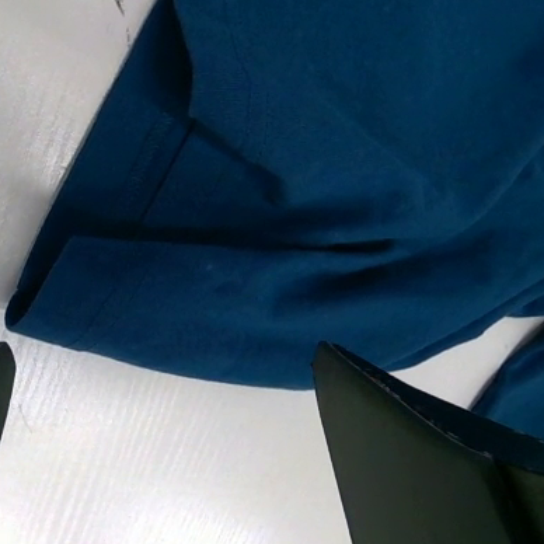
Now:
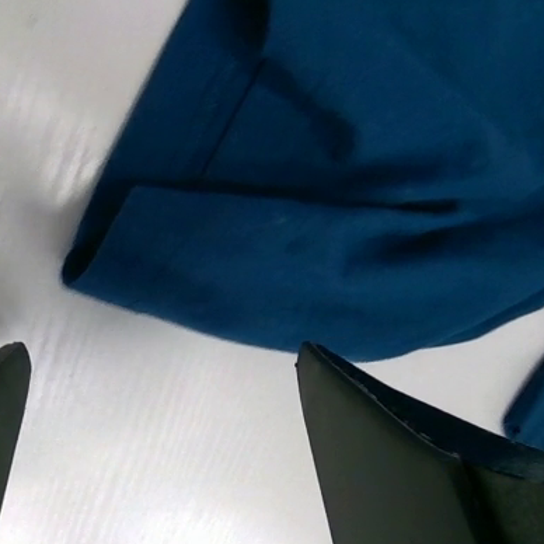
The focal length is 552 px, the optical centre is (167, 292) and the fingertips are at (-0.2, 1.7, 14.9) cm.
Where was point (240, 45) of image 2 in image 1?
[174, 104]
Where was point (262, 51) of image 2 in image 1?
[189, 113]
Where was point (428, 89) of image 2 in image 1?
[352, 142]
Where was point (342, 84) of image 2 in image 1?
[265, 143]
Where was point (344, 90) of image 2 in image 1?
[267, 148]
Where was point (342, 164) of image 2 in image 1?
[277, 207]
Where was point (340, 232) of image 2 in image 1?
[269, 274]
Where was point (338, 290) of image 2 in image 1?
[270, 328]
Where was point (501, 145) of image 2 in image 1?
[426, 191]
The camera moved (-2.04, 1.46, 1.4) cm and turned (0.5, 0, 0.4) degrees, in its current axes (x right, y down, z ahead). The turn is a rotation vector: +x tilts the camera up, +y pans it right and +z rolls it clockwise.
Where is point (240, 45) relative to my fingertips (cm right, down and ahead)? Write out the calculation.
In image 1: (174, 104)
Lens distortion: small
Corrected for the turn = (174, 104) rotated by (-0.5, 0, -0.4) degrees = (173, 109)
Parallax in x = 173 - 240 = -67 px
Pixels from centre = 173 - 167 = 6 px
Depth = (focal length · move right - pixels from centre · move ahead) / parallax = (552 · (-2.04) - 6 · 1.4) / (-67) = (-1126.08 - 8.4) / (-67) = -1134.48 / (-67) = 16.9 cm
Right of the camera = (x - centre x) · depth / focal length = (240 - 167) · 16.9 / 552 = 2.2 cm
Down from the camera = (y - centre y) · depth / focal length = (45 - 292) · 16.9 / 552 = -7.6 cm
Offset = (right, down, depth) - fingertips = (2.2, -7.6, 16.9) - (-0.2, 1.7, 14.9) = (2.4, -9.3, 2.0) cm
Between the fingers? no
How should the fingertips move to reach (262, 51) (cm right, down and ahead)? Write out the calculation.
In image 1: (189, 113)
Lens distortion: small
Corrected for the turn = (189, 113) rotated by (-0.5, 0, -0.4) degrees = (188, 118)
Parallax in x = 188 - 262 = -74 px
Pixels from centre = 188 - 167 = 21 px
Depth = (focal length · move right - pixels from centre · move ahead) / parallax = (552 · (-2.04) - 21 · 1.4) / (-74) = (-1126.08 - 29.4) / (-74) = -1155.48 / (-74) = 15.6 cm
Right of the camera = (x - centre x) · depth / focal length = (262 - 167) · 15.6 / 552 = 2.7 cm
Down from the camera = (y - centre y) · depth / focal length = (51 - 292) · 15.6 / 552 = -6.8 cm
Offset = (right, down, depth) - fingertips = (2.7, -6.8, 15.6) - (-0.2, 1.7, 14.9) = (2.9, -8.5, 0.7) cm
Between the fingers? no
